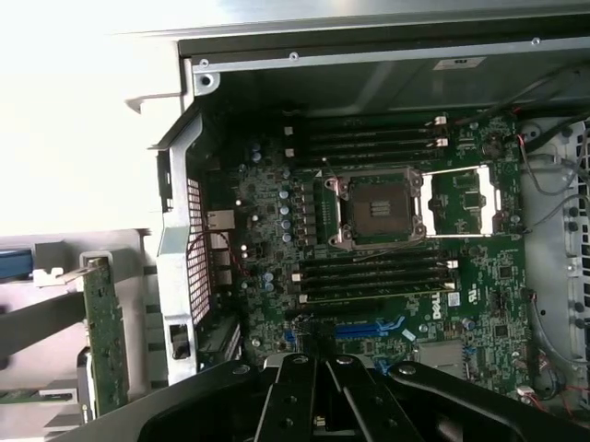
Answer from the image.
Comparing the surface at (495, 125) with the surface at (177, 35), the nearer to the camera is the surface at (177, 35).
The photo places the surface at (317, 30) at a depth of 199 millimeters.
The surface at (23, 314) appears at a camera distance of 284 millimeters.
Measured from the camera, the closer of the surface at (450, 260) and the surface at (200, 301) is the surface at (200, 301).
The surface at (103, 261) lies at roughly 320 millimeters from the camera.
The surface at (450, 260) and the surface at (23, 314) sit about 368 millimeters from each other.
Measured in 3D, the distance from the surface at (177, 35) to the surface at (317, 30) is 76 millimeters.
